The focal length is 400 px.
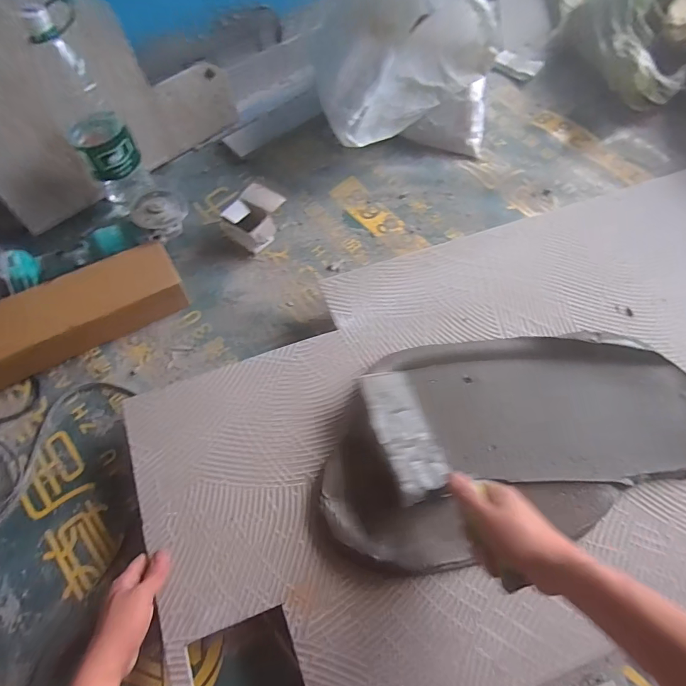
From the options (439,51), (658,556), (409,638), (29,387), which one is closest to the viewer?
(409,638)

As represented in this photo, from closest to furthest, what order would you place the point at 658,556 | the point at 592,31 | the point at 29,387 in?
the point at 658,556
the point at 29,387
the point at 592,31

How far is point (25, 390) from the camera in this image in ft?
2.03

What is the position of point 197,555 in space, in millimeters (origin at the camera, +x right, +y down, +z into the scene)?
(-184, 267, 483)

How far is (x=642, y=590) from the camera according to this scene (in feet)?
1.07

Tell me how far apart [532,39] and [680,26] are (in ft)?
0.96

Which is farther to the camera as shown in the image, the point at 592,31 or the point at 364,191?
the point at 592,31

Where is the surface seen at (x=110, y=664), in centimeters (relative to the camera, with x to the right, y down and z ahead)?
(-23.0, 31.9, 37.2)

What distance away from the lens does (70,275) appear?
0.65 m

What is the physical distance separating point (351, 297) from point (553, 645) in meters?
0.52

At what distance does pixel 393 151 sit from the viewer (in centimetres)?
86.9

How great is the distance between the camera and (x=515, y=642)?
0.46 meters

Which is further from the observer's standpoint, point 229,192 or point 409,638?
point 229,192

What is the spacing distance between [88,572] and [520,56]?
4.556 feet

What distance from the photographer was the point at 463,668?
450 millimetres

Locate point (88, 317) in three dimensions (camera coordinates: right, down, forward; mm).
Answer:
(-435, -42, 667)

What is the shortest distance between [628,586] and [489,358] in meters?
0.32

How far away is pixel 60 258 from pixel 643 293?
37.83 inches

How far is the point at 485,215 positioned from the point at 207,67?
0.63 meters

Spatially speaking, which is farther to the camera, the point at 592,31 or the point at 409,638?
the point at 592,31

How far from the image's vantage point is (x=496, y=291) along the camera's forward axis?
2.196ft

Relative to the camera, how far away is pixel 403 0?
69.9cm

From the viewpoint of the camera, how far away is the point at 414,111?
80.2 centimetres
